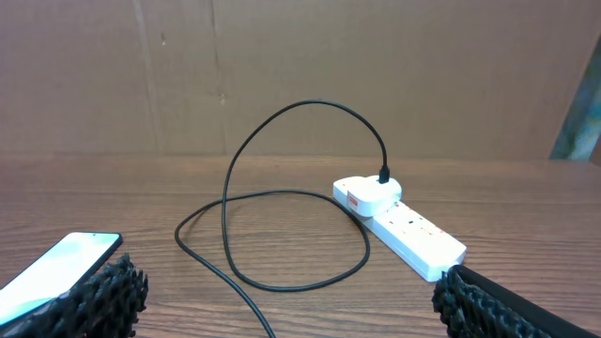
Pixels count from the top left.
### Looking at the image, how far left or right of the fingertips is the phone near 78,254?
Left by 262 mm

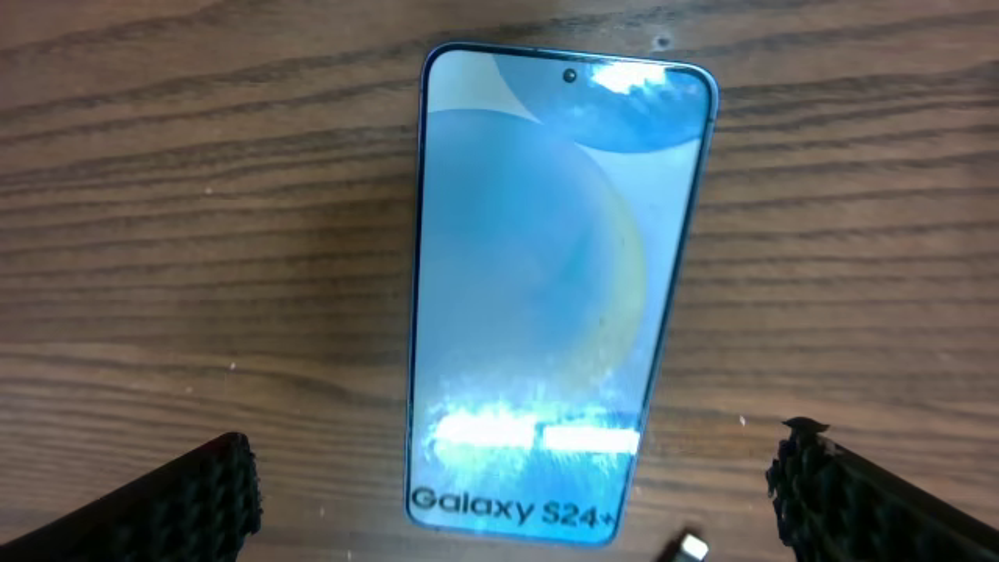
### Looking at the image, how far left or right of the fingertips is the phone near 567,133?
Right by 18 mm

